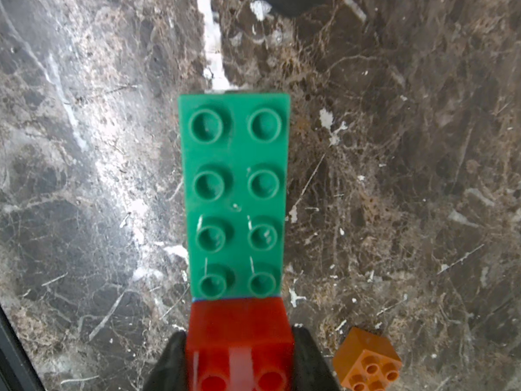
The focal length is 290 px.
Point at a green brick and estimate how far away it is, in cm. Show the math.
Pixel: (234, 127)
Endpoints: (234, 93), (234, 297)
Size in pixels = 297 − 93 = 204 px
Actual size ≈ 6.1 cm
Depth = focal length × actual size ÷ size in pixels = 290 × 6.1 ÷ 204 = 8.7 cm
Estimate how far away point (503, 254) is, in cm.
19.9
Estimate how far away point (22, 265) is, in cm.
17.9
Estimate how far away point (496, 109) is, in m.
0.168
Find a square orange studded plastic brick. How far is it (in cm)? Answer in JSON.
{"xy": [367, 363], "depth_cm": 19.1}
